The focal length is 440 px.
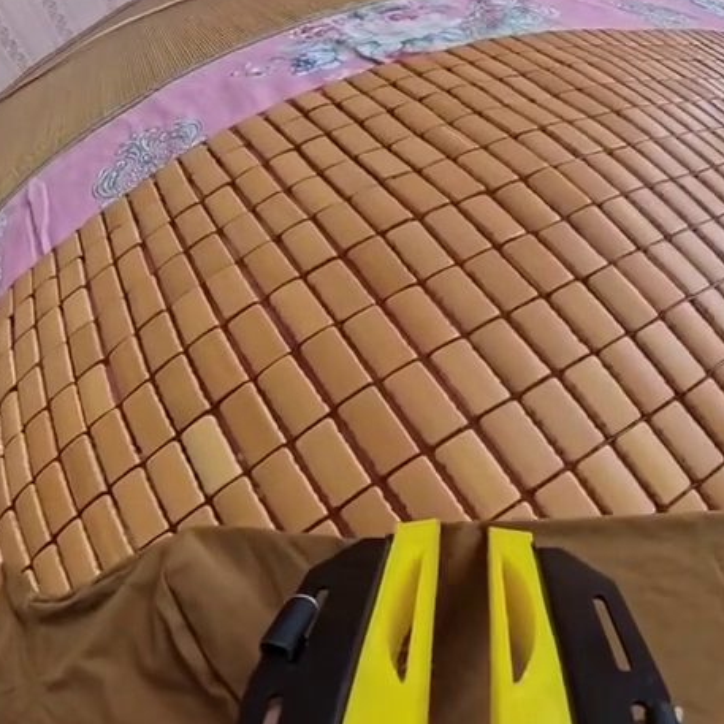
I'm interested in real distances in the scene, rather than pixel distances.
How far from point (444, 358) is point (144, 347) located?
0.559 ft

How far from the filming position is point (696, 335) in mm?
198

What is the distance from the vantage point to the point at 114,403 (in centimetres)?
24.2

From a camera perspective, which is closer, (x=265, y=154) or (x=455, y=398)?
(x=455, y=398)

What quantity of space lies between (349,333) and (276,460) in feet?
0.233

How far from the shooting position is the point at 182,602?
7.04 inches

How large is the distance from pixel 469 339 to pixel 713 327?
5.38 inches

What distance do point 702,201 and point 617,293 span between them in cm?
12.3

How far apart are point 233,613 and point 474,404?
0.143 m

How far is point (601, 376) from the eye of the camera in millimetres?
194

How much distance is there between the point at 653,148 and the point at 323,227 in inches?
9.41

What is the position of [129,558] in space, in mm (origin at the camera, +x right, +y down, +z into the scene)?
(-121, 85, 196)

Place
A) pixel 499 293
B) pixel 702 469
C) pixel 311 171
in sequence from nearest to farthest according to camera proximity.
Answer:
pixel 702 469 → pixel 499 293 → pixel 311 171

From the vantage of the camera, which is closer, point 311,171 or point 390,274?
point 390,274

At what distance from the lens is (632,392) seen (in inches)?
7.39

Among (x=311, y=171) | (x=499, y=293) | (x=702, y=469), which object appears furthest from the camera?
(x=311, y=171)

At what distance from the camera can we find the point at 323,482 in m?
0.193

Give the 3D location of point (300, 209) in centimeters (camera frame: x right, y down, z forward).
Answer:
(-4.0, -9.6, 28.4)

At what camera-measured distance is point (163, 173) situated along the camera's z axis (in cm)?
34.9

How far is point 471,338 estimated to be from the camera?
0.216 m

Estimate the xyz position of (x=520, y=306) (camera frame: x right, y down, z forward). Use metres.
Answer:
(0.078, -0.031, 0.222)

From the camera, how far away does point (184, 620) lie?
174 millimetres

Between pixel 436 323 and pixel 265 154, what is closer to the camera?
pixel 436 323
